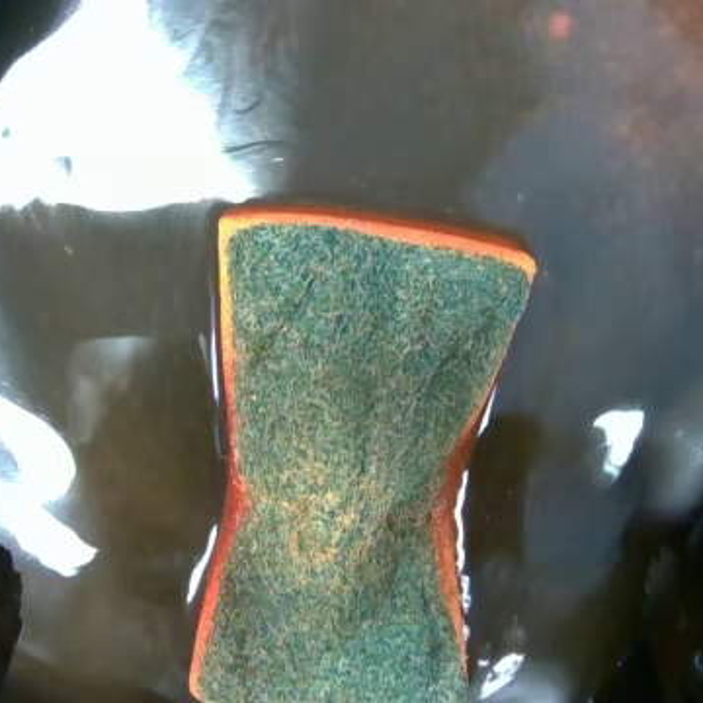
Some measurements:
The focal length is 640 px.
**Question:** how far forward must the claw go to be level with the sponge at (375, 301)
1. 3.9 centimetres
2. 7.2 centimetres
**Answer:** 1.

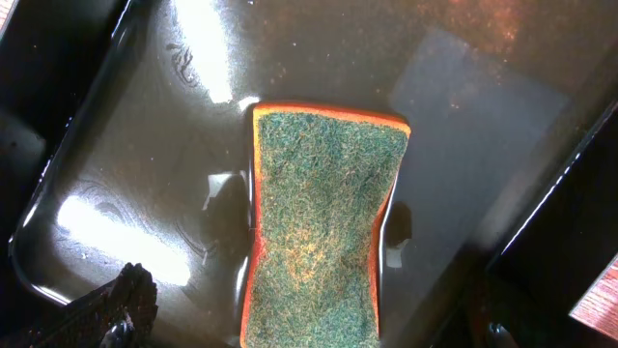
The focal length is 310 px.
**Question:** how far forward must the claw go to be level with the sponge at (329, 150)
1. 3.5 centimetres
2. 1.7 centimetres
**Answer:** 1.

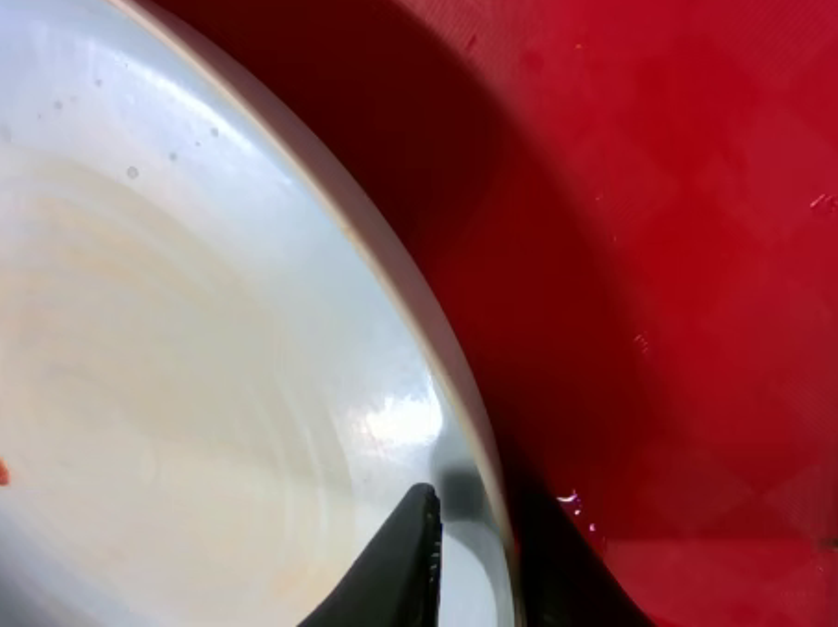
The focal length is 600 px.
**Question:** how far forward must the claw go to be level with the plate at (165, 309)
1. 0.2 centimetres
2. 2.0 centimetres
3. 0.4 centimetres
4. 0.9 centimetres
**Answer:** 2.

